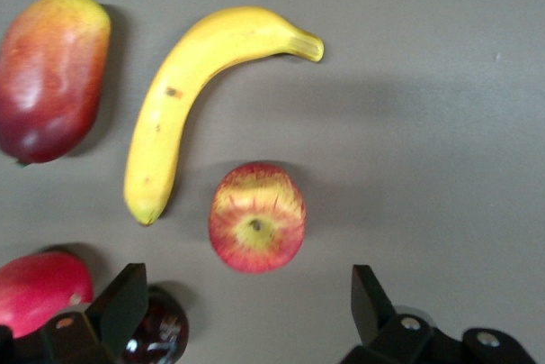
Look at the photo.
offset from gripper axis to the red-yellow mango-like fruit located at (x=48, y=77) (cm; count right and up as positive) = (-13, +10)
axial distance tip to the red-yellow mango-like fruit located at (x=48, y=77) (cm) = 6
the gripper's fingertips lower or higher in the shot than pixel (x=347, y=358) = higher
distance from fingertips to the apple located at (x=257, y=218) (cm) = 7
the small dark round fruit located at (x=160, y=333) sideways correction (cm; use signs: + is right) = -7
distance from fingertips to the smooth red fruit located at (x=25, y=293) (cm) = 17
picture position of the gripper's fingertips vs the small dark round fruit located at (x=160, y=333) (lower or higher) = higher
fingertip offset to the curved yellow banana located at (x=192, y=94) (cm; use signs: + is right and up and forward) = (-4, +9, +9)
